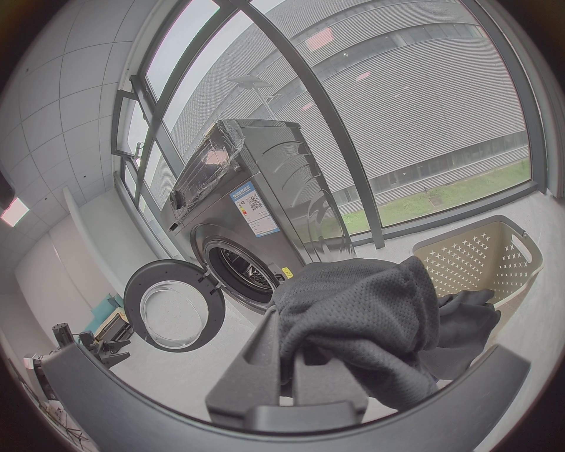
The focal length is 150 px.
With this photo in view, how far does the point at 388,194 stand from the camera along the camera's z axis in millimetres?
832

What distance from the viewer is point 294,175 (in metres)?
0.377

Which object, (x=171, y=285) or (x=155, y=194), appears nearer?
(x=171, y=285)

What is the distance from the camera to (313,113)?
2.420ft

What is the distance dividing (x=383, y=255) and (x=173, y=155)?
2072mm

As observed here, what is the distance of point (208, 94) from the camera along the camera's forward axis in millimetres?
915

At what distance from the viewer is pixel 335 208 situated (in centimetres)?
57.4

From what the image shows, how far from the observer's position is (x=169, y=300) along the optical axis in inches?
19.58

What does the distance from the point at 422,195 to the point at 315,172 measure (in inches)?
31.21

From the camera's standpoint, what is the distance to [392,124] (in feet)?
2.026

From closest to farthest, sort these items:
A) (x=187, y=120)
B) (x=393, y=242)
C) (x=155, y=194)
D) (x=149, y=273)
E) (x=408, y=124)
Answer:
(x=149, y=273), (x=408, y=124), (x=393, y=242), (x=187, y=120), (x=155, y=194)

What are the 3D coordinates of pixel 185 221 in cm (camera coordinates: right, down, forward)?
(-32.5, -1.5, 45.4)

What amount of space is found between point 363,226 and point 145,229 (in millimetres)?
4396

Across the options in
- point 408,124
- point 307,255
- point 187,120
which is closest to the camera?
point 307,255

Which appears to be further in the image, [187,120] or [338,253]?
[187,120]

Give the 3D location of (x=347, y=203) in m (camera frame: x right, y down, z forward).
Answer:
(0.423, -0.143, 0.955)

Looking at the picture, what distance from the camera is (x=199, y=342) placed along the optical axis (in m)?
0.513

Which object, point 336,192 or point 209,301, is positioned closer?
point 209,301

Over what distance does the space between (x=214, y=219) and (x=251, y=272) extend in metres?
0.435

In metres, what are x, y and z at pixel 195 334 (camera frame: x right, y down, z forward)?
(-0.396, 0.491, 0.540)

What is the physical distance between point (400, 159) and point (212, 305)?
4.029 ft

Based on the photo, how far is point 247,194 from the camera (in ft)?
0.911

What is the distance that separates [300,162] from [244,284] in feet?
1.795
